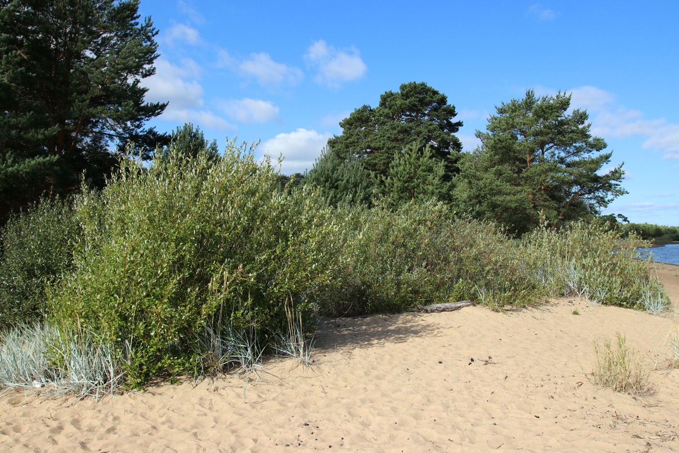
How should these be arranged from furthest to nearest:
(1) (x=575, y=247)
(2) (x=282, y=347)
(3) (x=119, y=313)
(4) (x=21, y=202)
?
(4) (x=21, y=202) → (1) (x=575, y=247) → (2) (x=282, y=347) → (3) (x=119, y=313)

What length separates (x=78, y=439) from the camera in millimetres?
3635

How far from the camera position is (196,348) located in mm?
4871

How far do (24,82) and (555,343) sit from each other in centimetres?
1680

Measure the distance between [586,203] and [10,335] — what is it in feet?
85.2

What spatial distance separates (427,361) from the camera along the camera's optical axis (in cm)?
576

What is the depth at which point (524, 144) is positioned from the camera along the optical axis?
77.7 ft

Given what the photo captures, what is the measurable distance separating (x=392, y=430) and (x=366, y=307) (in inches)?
158

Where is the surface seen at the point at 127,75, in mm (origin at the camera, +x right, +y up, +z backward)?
(-7898, 5612, -16125)

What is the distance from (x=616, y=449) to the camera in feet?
11.6

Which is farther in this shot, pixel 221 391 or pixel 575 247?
pixel 575 247

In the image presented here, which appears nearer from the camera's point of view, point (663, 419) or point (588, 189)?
point (663, 419)

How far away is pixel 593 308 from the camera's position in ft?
32.2

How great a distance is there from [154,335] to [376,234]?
5172mm

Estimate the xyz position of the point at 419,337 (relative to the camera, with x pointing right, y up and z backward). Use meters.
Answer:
(1.24, -1.72, -6.70)

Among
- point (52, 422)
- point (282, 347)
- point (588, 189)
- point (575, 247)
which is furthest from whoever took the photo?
point (588, 189)

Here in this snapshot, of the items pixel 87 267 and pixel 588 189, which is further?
pixel 588 189

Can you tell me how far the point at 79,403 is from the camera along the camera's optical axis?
167 inches

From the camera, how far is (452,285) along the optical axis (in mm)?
9195

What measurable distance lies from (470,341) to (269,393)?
3514 millimetres

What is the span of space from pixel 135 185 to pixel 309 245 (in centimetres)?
216

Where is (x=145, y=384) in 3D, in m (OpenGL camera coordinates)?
(-2.08, -1.69, -4.65)

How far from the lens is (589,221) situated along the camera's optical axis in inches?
888
